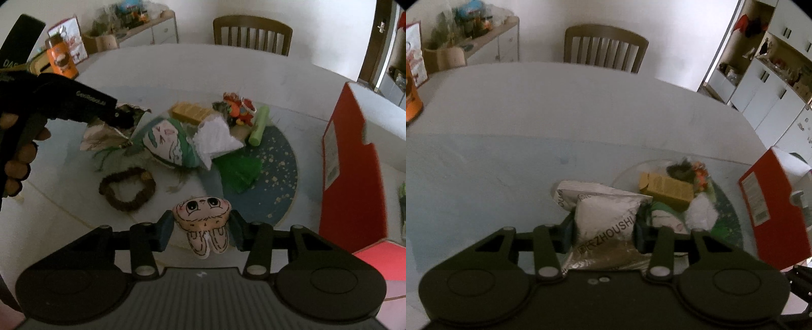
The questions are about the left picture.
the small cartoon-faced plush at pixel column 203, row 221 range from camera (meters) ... 0.113
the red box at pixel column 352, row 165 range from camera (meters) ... 0.138
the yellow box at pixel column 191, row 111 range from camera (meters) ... 0.258
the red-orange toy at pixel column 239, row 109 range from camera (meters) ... 0.246
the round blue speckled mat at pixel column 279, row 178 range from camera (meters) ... 0.222
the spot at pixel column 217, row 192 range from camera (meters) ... 0.217
